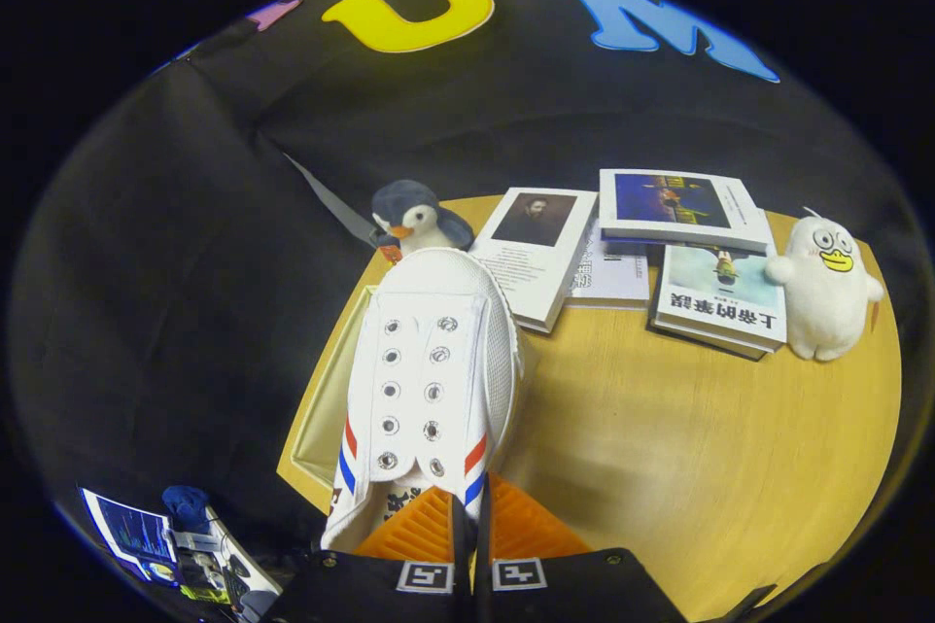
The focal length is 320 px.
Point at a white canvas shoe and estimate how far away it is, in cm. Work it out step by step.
Pixel: (438, 362)
Edges: (348, 392), (509, 420)
Apparent size = √((509 - 348)² + (420 - 392)²) = 163 px
Actual size ≈ 7.0 cm
Distance from the camera = focal length · actual size / apparent size = 320 · 7.0 / 163 = 13.7 cm
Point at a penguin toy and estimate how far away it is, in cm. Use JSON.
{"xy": [421, 225], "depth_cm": 43.9}
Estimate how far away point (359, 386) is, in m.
0.130
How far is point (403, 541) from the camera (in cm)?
8.4
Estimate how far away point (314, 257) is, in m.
0.967
